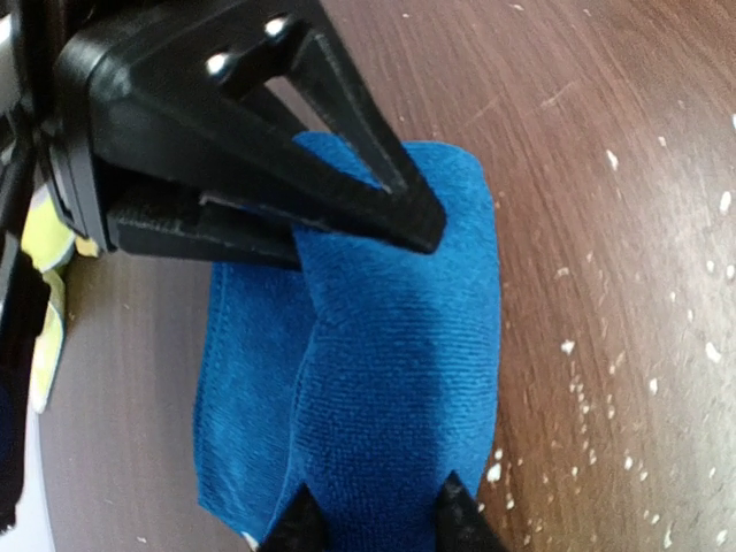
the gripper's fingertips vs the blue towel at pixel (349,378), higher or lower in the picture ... lower
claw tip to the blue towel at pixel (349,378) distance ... 1.5 in
